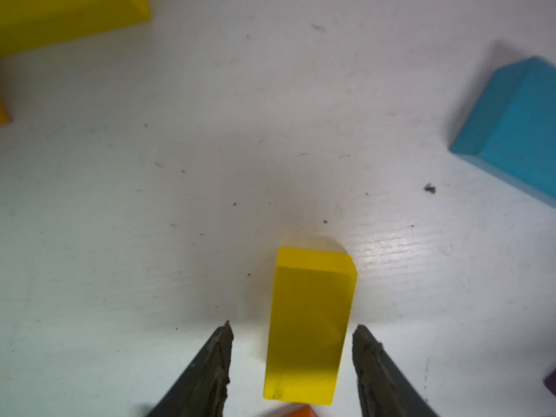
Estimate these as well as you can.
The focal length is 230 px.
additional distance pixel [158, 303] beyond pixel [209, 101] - 2.6 cm
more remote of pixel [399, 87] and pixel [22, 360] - pixel [22, 360]
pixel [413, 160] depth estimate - 8.2 cm
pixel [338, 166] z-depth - 8.5 cm
